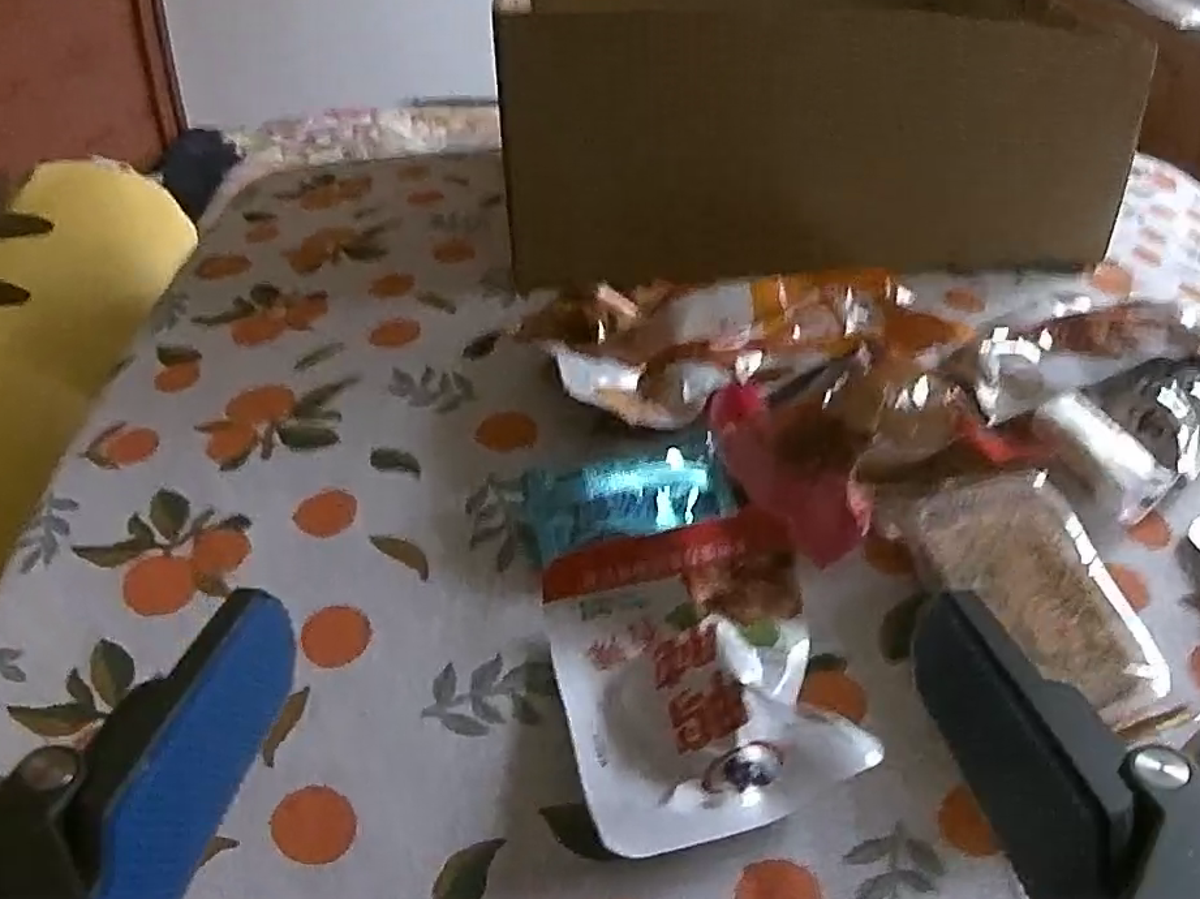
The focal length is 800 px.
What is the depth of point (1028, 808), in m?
0.07
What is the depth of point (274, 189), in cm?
44.9
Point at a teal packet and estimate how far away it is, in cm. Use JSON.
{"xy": [661, 490], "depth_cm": 22.6}
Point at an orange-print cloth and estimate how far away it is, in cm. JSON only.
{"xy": [321, 420], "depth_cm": 27.4}
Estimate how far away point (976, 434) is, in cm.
23.1
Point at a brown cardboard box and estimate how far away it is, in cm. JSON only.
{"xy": [704, 108], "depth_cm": 29.6}
